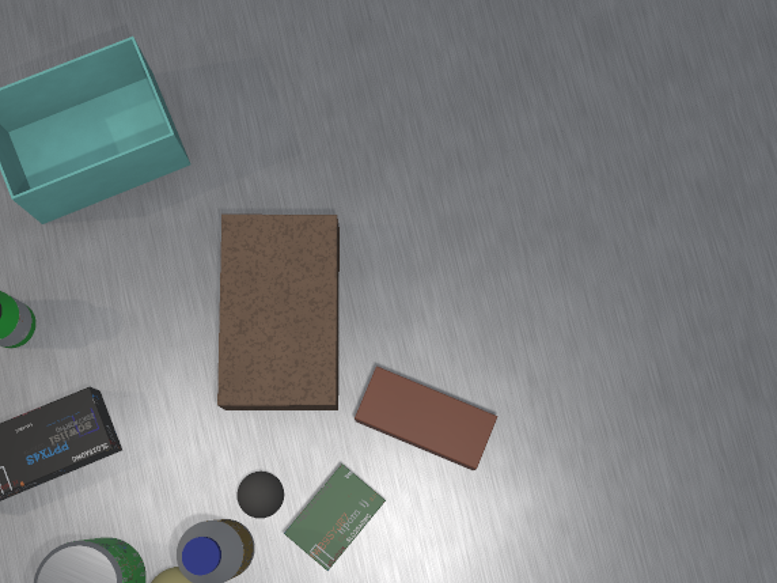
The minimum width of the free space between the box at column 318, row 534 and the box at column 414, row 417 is 4.1 centimeters.
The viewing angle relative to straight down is 10 deg.
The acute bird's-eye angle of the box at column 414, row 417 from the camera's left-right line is 23 deg.
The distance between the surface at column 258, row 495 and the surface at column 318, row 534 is 6.4 centimeters.
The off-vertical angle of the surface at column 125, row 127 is 90 deg.
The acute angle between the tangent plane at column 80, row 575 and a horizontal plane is 0 deg.
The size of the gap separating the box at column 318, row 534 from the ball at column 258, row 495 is 1.8 centimeters.
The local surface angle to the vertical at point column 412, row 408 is 90 deg.
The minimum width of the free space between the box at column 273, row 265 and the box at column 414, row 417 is 1.9 centimeters.
